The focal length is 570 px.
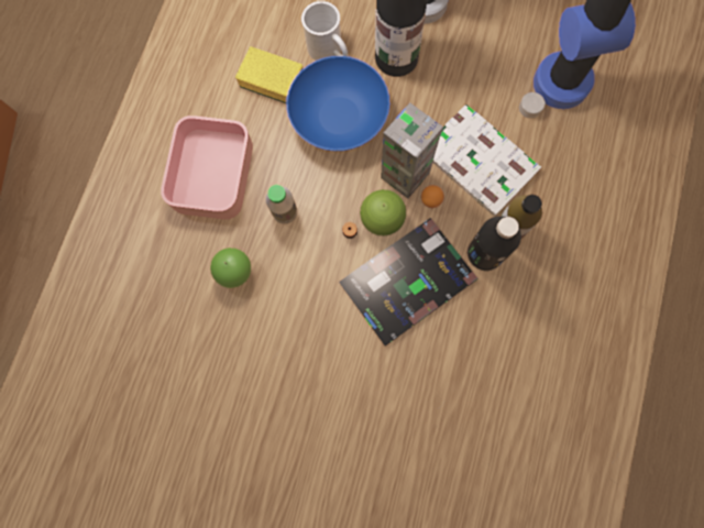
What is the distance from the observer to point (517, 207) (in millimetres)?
944

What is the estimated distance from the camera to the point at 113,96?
180.8 centimetres

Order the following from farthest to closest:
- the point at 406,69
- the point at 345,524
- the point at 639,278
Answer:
the point at 406,69 → the point at 639,278 → the point at 345,524

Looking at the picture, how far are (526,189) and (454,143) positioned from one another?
0.527ft

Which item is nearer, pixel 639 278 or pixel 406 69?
pixel 639 278

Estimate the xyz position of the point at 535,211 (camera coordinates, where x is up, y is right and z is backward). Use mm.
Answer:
(84, 296, -917)

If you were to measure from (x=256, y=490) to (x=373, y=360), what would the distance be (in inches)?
11.63

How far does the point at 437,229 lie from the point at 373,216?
0.438 feet

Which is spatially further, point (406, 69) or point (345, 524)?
point (406, 69)

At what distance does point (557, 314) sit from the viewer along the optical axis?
1.018 metres

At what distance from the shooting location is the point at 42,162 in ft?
5.788

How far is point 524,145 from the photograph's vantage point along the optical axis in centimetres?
109.0

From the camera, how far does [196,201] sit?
1078 millimetres

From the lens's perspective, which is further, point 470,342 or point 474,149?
point 474,149

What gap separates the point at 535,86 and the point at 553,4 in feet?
0.646

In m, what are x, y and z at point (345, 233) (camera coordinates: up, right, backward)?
(0.055, -0.011, -1.036)

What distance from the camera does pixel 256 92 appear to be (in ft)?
3.691

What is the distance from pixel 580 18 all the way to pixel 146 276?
0.865 m

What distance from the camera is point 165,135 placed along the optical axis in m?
1.113

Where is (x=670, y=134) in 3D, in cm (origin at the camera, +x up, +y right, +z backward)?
(24.8, 61.0, -108.8)

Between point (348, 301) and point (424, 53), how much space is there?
526 mm

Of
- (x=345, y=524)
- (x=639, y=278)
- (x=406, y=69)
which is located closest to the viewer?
(x=345, y=524)

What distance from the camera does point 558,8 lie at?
1154 mm
